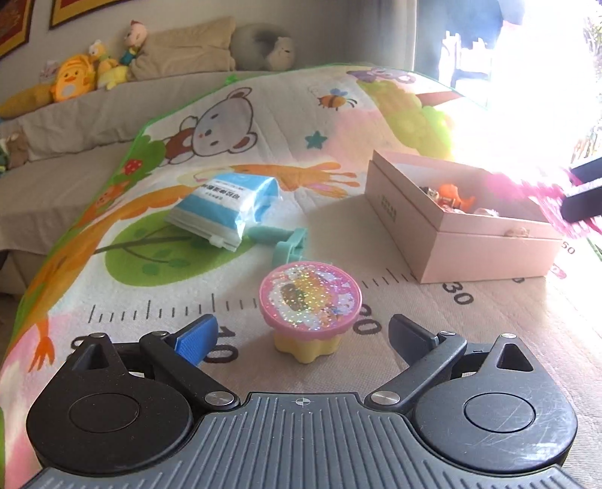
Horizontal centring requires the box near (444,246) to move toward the left.
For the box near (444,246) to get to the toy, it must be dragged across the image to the left.
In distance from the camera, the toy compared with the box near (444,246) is closer.
